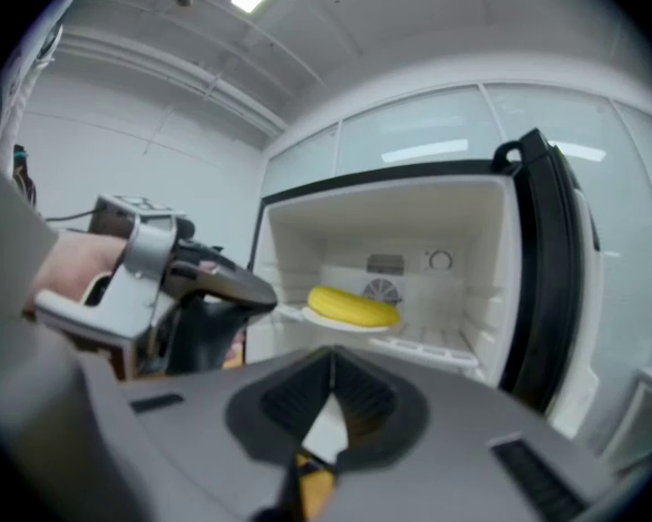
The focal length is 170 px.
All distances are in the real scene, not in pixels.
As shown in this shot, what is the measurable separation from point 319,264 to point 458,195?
0.346 meters

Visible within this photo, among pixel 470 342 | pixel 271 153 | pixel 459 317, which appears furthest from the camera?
pixel 271 153

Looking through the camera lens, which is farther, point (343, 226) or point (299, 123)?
point (299, 123)

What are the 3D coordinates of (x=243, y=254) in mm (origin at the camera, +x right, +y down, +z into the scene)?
(-981, -76, 1886)

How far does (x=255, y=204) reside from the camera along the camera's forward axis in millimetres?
1921

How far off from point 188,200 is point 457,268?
218.5cm

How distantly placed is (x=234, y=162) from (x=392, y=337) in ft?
8.009

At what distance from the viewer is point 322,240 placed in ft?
1.467

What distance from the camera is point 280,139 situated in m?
1.811

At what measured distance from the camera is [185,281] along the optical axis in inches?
4.19

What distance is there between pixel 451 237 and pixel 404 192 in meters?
0.183

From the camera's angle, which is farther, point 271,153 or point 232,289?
point 271,153

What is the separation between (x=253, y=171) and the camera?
6.558ft

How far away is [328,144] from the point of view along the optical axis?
1.270 meters

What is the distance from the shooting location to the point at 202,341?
0.117 metres

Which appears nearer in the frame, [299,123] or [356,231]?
[356,231]

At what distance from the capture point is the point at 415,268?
1.077 ft

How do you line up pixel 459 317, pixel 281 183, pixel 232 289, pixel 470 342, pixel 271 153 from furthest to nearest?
pixel 271 153 > pixel 281 183 > pixel 459 317 > pixel 470 342 > pixel 232 289

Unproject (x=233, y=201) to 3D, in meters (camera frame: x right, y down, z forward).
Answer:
(-1.105, -0.717, 1.816)

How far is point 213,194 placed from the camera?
64.73 inches

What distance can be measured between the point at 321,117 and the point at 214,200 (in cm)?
144.0

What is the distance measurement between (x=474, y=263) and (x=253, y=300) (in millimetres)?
305

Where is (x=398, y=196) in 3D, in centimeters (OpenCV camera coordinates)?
(9.0, -8.0, 19.2)
